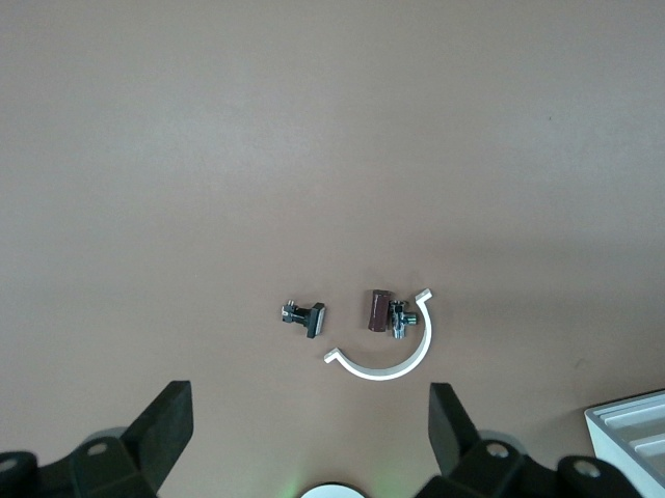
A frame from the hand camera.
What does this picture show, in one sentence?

A few small parts, including a curved white piece and some dark fittings, lie on a plain beige-grey surface in front of a gripper's black fingers.

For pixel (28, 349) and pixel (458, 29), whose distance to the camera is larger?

pixel (28, 349)

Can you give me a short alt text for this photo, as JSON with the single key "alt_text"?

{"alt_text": "Black gripper fingers near a curved white piece and small dark parts on a plain beige-grey surface"}

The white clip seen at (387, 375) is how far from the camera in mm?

643

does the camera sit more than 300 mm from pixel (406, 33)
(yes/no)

Yes

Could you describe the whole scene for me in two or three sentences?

A mostly empty beige-grey surface holds a small group of objects near the middle: a curved white strip, a dark brown block-like piece and two small dark fittings with shiny parts. Two black gripper fingers reach in from the bottom edge, with a round white shape between them. Part of a pale tray-like object shows at the lower right.

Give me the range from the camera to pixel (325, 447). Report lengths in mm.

691

